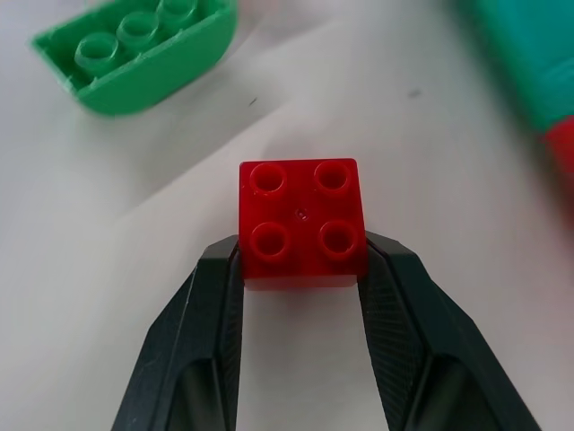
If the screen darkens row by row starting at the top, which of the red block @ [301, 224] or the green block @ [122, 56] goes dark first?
the green block
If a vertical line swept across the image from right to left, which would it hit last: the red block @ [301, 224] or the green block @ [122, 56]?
the green block
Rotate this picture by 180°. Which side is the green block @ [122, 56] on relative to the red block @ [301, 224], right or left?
right
